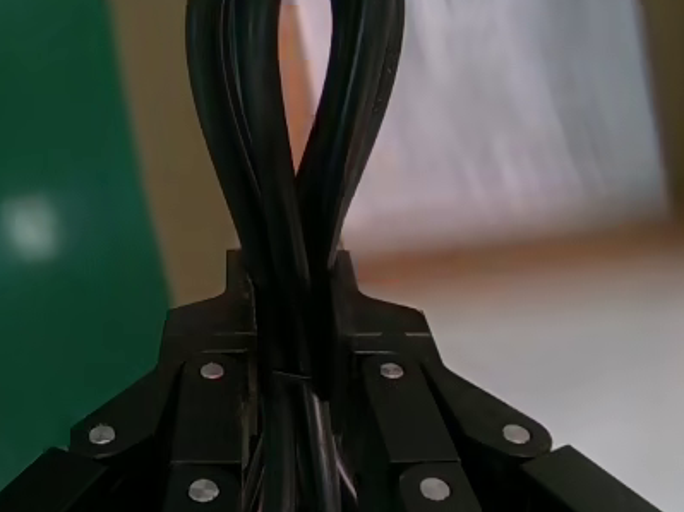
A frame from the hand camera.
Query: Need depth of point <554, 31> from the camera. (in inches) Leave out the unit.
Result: 12.0
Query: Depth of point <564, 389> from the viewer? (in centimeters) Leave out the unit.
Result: 31.8
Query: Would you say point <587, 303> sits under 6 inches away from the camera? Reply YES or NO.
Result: NO
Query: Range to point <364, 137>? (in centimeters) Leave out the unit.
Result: 15.0
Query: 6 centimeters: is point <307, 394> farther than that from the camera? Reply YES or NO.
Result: YES
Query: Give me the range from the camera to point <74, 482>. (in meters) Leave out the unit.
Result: 0.092
